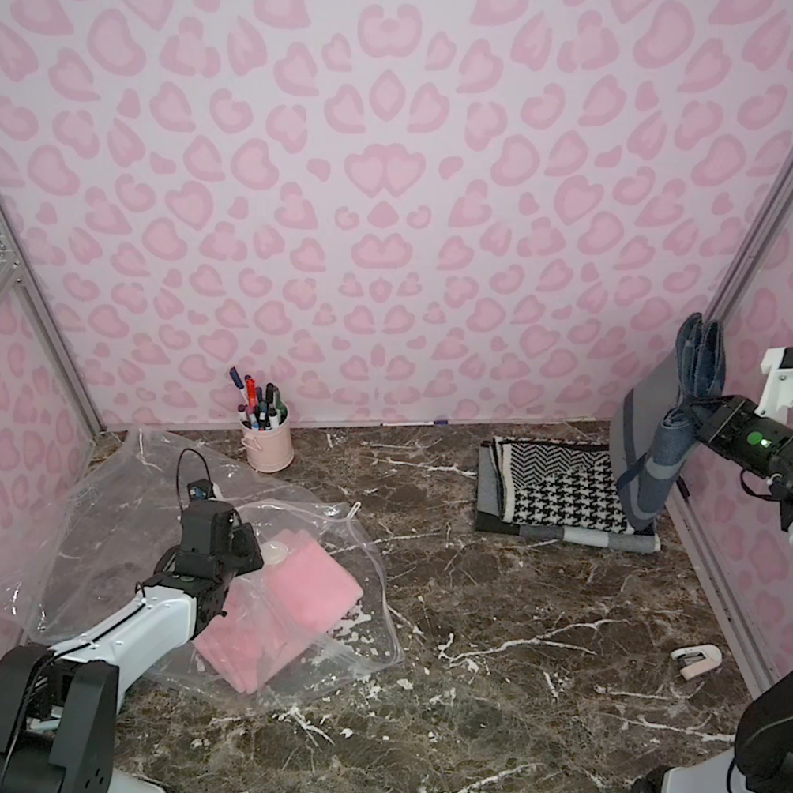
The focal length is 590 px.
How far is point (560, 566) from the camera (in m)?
1.02
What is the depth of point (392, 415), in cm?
126.3
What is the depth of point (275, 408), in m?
1.08
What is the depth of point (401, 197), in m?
0.93
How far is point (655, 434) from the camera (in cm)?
75.0
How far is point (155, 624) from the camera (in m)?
0.58
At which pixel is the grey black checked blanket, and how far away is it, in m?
(639, 543), 1.008 m
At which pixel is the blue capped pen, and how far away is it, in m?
(234, 375), 1.090 m
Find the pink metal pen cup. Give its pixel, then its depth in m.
(272, 452), 1.125 m
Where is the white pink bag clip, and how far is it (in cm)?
(696, 660), 88.7 cm
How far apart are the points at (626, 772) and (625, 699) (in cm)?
10.5
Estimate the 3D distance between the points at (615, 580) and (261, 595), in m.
0.59
